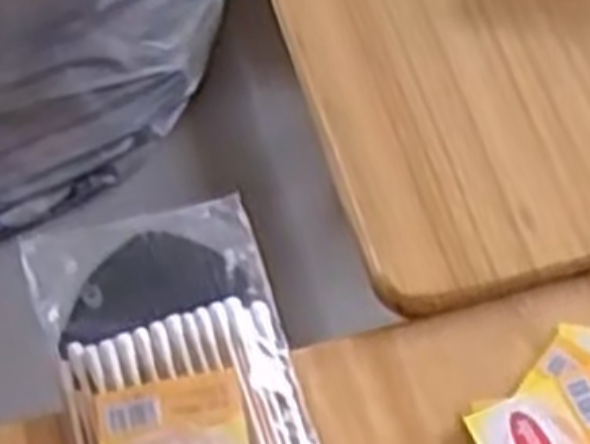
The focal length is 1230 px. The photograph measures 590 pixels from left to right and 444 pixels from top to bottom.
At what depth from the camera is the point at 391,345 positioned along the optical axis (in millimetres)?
351

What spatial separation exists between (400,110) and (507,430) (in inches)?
4.20

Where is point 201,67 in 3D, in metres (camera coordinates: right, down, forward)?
(-0.075, -0.125, 1.015)

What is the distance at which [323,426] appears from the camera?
33.8 centimetres

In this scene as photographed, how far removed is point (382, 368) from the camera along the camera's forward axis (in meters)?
0.35

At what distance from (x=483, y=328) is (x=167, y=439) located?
0.10 metres

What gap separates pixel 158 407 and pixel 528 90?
15.2 centimetres

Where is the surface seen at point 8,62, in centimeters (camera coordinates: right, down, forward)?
(-20.1, -11.2, 89.2)

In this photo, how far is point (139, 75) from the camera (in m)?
0.95

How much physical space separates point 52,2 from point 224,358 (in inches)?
22.75

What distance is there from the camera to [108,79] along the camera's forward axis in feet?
3.08

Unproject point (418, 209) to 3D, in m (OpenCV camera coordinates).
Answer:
(0.037, -0.004, 0.365)

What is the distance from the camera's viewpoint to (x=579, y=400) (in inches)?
13.25

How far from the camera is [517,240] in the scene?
0.36 m

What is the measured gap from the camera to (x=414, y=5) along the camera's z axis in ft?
1.31

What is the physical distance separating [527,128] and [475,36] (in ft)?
0.12

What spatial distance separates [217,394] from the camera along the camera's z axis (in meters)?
0.33
